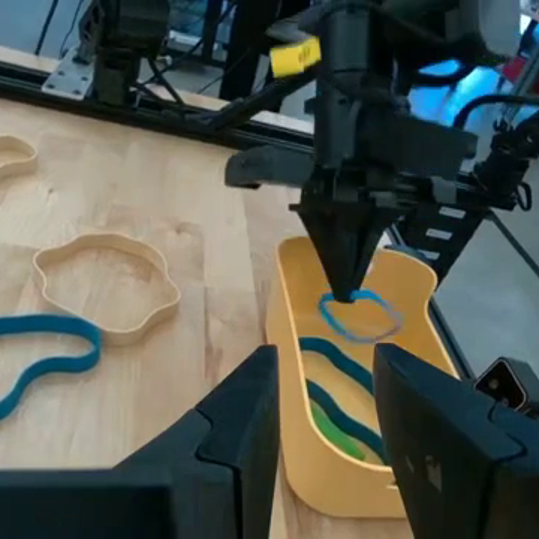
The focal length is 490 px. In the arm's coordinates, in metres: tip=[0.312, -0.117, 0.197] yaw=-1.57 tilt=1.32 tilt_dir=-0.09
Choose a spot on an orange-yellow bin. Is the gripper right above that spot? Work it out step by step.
Orange-yellow bin: at (345, 487)
Spot straight below the gripper: below the image
Gap right in the image ~ 0.077 m
Gap up in the image ~ 0.069 m
Image right, in the arm's axes = (cos(yaw), sin(yaw)) = (cos(-1.57), sin(-1.57)) = (0.001, -1.000)
Image up, in the arm's axes = (-sin(yaw), cos(yaw)) = (1.000, 0.001)
Move = gap right * image right + gap up * image up = 0.077 * (0.001, -1.000) + 0.069 * (1.000, 0.001) = (0.069, -0.077) m
Goal = tip + move = (0.312, -0.117) + (0.069, -0.077) = (0.381, -0.194) m
Distance to move = sqrt(0.069**2 + (-0.077)**2) = 0.103 m
Lined up (within 0.02 m)? 0.103 >= 0.02, so no
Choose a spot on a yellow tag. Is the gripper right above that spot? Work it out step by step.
Yellow tag: at (295, 57)
Spot straight below the gripper: below the image
Gap right in the image ~ 0.003 m
Gap up in the image ~ 0.309 m
Image right, in the arm's axes = (cos(yaw), sin(yaw)) = (cos(-1.57), sin(-1.57)) = (0.001, -1.000)
Image up, in the arm's axes = (-sin(yaw), cos(yaw)) = (1.000, 0.001)
Move = gap right * image right + gap up * image up = 0.003 * (0.001, -1.000) + 0.309 * (1.000, 0.001) = (0.309, -0.003) m
Goal = tip + move = (0.312, -0.117) + (0.309, -0.003) = (0.621, -0.120) m
Distance to move = sqrt(0.309**2 + (-0.003)**2) = 0.309 m
Lined up (within 0.02 m)? 0.309 >= 0.02, so no
